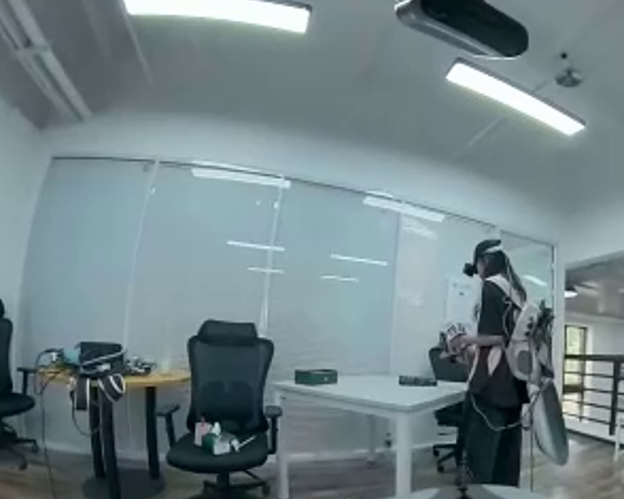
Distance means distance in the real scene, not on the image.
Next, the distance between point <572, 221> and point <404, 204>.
I get 201 centimetres.

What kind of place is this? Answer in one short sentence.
It is an office-like room with glass panels along one wall.

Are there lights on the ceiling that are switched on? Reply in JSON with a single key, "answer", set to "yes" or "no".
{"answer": "yes"}

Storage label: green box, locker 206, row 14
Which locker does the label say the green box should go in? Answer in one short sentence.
The green box should go in locker 206.

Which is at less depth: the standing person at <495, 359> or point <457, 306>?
It's the standing person at <495, 359>.

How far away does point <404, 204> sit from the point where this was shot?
That's 281 centimetres.

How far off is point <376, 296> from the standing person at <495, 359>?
It's about 147 centimetres.

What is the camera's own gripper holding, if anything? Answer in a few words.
Nothing that can be seen

